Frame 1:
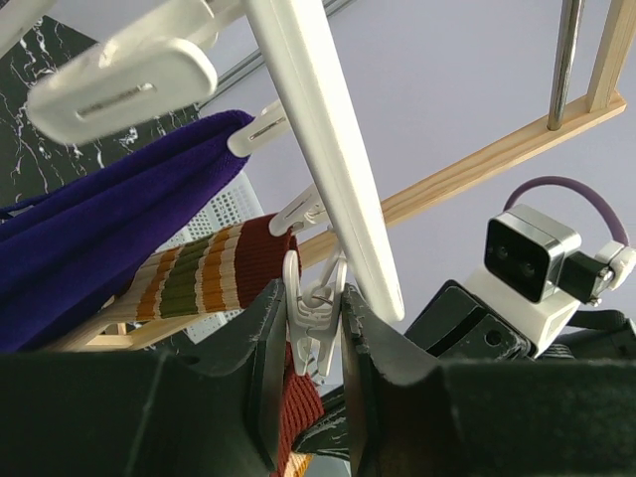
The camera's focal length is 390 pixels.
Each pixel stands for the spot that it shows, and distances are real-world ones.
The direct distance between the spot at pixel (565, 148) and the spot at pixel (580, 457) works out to 0.86 meters.
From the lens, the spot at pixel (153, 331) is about 0.47 meters away.
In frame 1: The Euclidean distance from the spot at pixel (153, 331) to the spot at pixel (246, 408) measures 0.46 meters.
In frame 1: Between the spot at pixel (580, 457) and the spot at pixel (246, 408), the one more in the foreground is the spot at pixel (580, 457).
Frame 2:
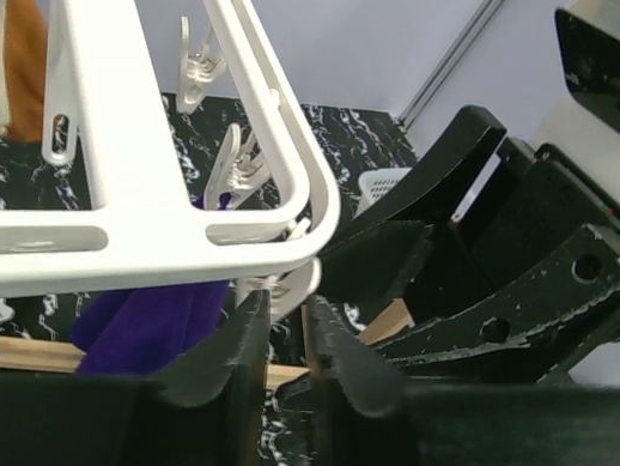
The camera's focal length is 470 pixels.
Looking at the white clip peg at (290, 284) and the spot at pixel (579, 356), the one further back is the white clip peg at (290, 284).
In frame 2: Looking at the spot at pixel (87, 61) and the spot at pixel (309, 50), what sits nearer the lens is the spot at pixel (87, 61).
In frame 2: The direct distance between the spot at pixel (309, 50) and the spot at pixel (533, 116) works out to 0.47 meters.
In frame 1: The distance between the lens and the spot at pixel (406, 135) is 0.87 meters.
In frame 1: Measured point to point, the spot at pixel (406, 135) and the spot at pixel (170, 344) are 0.64 meters apart.
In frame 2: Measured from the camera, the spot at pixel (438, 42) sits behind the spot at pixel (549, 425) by 1.02 meters.
